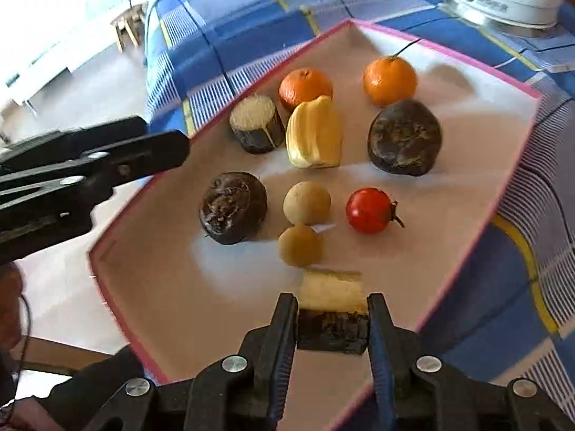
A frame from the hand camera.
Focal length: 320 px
Q1. If a robot cleared objects in order of distance from the camera, nearest first, would the short cut chunk be cleared before the ridged yellow fruit at (315, 132)?
A1. yes

Q2. Does the short cut chunk miss out on being the less distant of it and the shiny red tomato at (369, 210) from the lens?
A2. no

